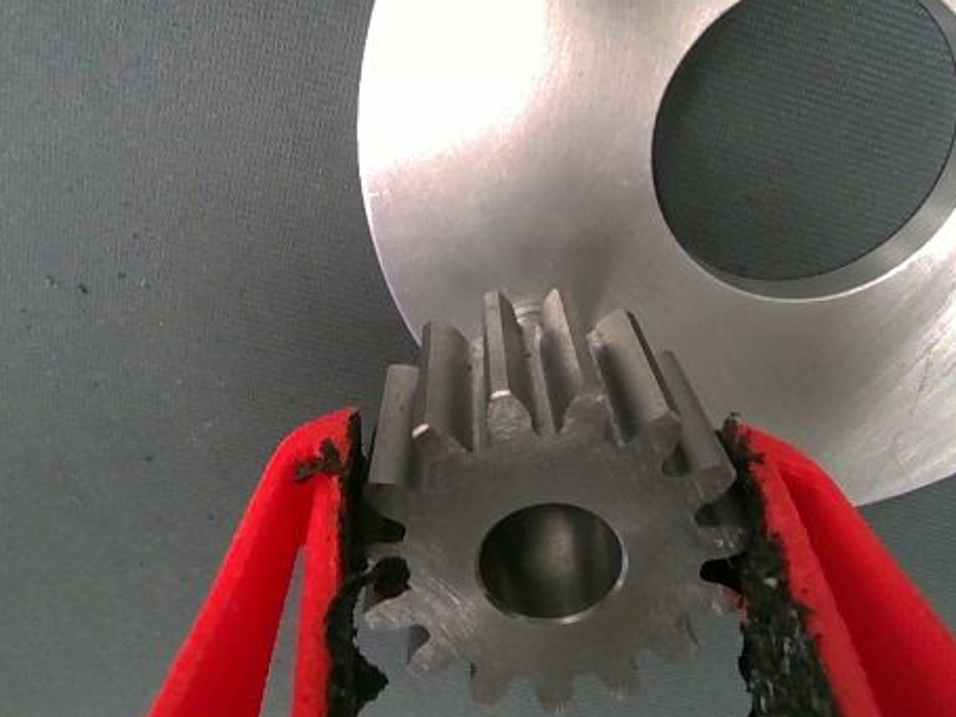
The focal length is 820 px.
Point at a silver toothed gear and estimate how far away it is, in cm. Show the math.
Position in the image: (549, 545)
Endpoints: (370, 498), (729, 504)
Size in pixels = √((729 - 370)² + (504 - 498)²) = 359 px
Physical size ≈ 3.7 cm
Distance = focal length × physical size / size in pixels = 820 × 3.7 / 359 = 8.5 cm
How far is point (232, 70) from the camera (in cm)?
12.6
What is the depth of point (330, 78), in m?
0.126
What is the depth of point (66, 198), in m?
0.133
